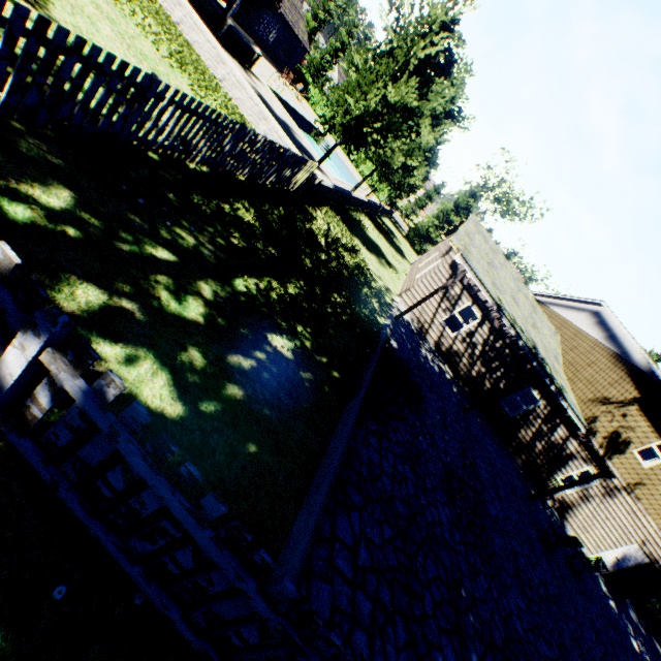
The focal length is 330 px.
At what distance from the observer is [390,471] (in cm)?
629

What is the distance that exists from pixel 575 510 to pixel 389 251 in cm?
1820

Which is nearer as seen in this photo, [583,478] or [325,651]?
[325,651]

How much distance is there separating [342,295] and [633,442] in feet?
52.0

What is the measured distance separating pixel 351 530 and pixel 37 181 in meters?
5.81

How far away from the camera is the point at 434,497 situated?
280 inches

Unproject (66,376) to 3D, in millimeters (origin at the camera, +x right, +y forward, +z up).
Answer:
(-1490, 1866, -260)

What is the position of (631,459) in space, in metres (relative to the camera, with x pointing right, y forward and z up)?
(14.03, 15.40, -5.99)

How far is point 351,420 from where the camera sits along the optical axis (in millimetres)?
6066

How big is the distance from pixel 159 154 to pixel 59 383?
5.81 m

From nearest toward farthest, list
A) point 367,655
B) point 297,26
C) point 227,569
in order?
point 227,569 → point 367,655 → point 297,26

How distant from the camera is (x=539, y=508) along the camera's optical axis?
47.8 ft

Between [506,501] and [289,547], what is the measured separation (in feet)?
34.5

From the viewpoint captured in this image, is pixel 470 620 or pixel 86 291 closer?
pixel 86 291

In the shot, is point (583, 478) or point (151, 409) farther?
point (583, 478)

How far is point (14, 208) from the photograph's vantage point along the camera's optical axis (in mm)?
3373

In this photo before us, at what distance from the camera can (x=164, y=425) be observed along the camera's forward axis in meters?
3.32

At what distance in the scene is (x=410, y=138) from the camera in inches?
544

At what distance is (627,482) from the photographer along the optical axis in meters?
15.8

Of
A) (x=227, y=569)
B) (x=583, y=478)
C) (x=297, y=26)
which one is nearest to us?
(x=227, y=569)

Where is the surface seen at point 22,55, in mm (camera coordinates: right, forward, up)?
(-3225, 3457, 2879)

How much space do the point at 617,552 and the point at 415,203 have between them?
171ft

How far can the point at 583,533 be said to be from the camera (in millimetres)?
17109
